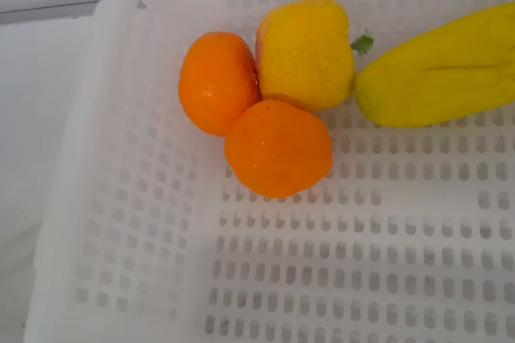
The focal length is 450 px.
Question: Measure the width of the yellow fruit located at 303,52 from the image. I need it in cm. Return JSON.
Answer: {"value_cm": 5}

Question: From where this photo was taken, how far away is the white basket located at 68,231? I need it in cm. Return JSON.
Answer: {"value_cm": 21}

Question: Please determine how far apart the yellow fruit located at 303,52 and the white basket located at 68,231 are. I need it in cm. Return JSON.
Answer: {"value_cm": 15}

